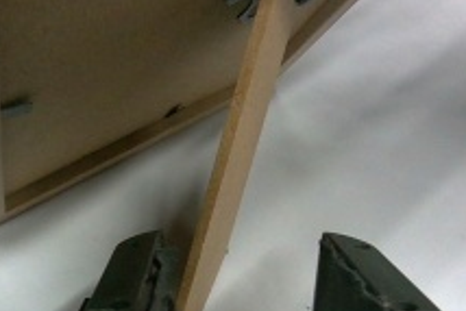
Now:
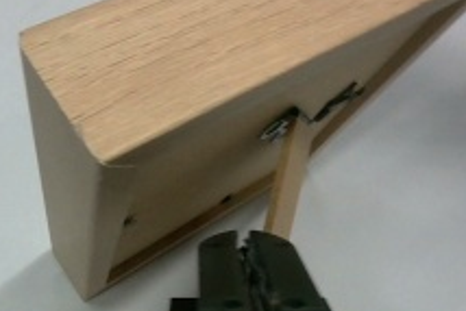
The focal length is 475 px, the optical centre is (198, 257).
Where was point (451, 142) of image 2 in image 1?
[439, 72]
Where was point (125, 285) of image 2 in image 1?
[35, 215]
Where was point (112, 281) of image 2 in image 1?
[15, 208]
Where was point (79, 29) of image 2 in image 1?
out of view
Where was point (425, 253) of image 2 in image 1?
[408, 196]
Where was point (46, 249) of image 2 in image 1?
out of view
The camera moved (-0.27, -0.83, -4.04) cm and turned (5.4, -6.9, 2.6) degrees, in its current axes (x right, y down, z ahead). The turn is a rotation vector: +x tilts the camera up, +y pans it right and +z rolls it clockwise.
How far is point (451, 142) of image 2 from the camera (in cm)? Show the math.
Same point in image 1: (439, 72)
Lens distortion: small
With the camera's turn undone = (439, 72) rotated by (-5.4, 6.9, -2.6) degrees = (498, 99)
Shift in x = 498 - 451 = 47 px
Pixels from centre = 498 - 198 = 300 px
Depth = (focal length · move right - pixels from centre · move ahead) / shift = (475 · (-0.27) - 300 · (-4.04)) / 47 = (-128.25 - (-1212)) / 47 = 1083.75 / 47 = 23.1 cm
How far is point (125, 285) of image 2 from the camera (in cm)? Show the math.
Same point in image 1: (35, 215)
Lens distortion: small
With the camera's turn undone = (35, 215) rotated by (-5.4, 6.9, -2.6) degrees = (96, 266)
Shift in x = 96 - 125 = -29 px
Pixels from centre = 96 - 198 = -102 px
Depth = (focal length · move right - pixels from centre · move ahead) / shift = (475 · (-0.27) - (-102) · (-4.04)) / (-29) = (-128.25 - 412.08) / (-29) = -540.33 / (-29) = 18.6 cm
